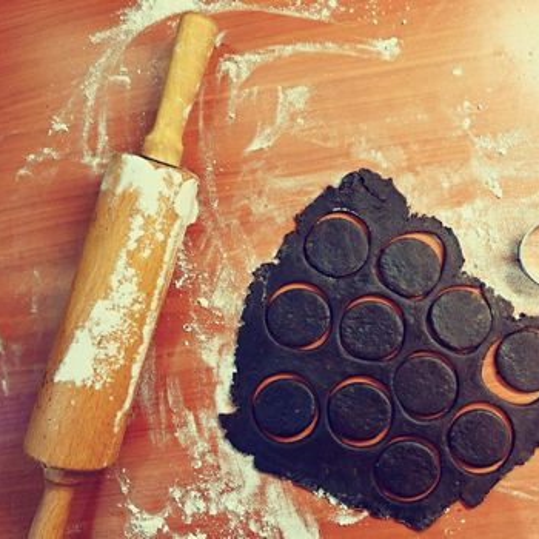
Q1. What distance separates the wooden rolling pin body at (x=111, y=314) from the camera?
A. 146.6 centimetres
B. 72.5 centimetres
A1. B.

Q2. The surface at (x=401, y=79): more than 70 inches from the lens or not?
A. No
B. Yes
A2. A.

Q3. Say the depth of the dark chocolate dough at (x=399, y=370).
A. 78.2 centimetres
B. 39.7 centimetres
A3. A.

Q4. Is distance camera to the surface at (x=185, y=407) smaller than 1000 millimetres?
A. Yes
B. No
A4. A.

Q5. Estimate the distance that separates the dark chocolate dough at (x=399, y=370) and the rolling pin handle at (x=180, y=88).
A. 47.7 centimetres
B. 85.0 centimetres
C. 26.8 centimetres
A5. C.

